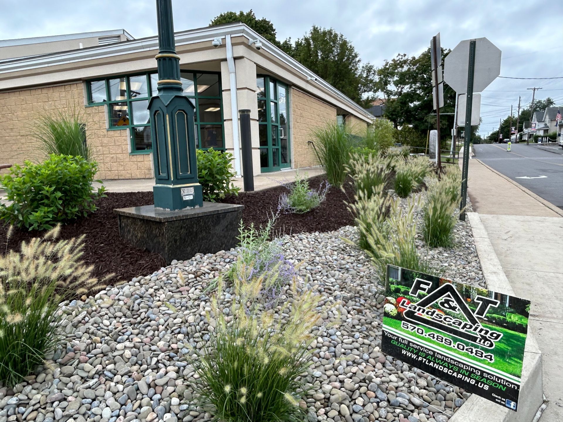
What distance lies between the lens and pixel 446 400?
1.86m

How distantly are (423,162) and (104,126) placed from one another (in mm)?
8282

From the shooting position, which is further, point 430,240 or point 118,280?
point 430,240

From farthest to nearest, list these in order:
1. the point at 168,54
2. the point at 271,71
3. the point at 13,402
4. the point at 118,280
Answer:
the point at 271,71, the point at 168,54, the point at 118,280, the point at 13,402

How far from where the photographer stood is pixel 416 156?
13.3m

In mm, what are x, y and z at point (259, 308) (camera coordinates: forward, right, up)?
(2545, -150, -671)

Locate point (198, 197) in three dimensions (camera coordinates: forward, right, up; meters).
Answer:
(3.63, -0.81, 0.14)

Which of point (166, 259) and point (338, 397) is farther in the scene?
point (166, 259)

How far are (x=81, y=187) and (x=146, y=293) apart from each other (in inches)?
67.2

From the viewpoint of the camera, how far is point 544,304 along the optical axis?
121 inches

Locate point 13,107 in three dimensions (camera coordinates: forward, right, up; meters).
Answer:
(10.52, -7.60, 2.95)

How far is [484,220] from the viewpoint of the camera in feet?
20.1

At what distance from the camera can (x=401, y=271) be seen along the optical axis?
1.76 meters

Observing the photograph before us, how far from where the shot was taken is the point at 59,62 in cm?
954

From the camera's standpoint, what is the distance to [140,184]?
7.30 metres

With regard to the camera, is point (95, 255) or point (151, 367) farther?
point (95, 255)

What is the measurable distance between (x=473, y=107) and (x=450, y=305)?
4.62 m

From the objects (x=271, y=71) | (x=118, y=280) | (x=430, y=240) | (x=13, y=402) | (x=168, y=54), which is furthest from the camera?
(x=271, y=71)

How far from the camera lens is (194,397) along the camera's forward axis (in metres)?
1.63

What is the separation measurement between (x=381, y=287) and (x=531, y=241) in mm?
3130

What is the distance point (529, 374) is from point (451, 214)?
2.53m

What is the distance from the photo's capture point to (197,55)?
866 centimetres

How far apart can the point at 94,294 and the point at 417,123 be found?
40636 mm
